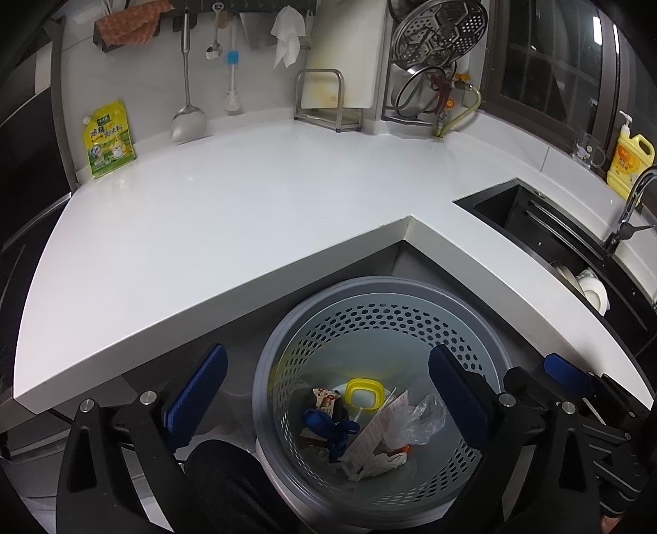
camera range to the spot at pixel column 270, row 414 (centimetres)	18.4
the spot at pixel column 236, row 296 depth (from camera) (centimetres)	18.8
the spot at pixel column 177, row 419 z distance from camera (centimetres)	5.7
